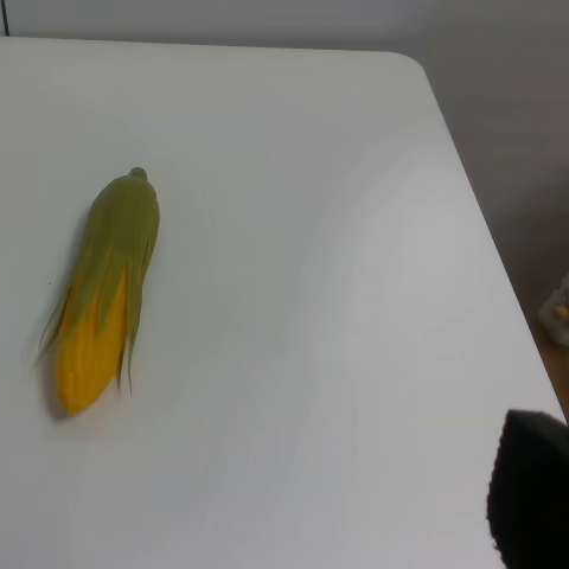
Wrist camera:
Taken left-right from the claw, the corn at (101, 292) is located 5 cm to the left.
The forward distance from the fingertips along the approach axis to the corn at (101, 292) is 29 cm.
